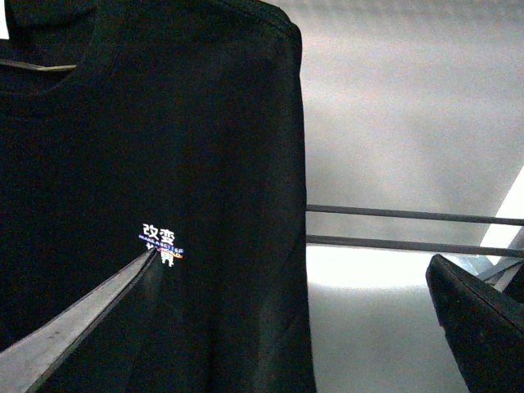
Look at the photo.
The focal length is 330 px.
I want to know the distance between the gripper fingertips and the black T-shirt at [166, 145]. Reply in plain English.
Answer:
About 0.159 m straight-line.
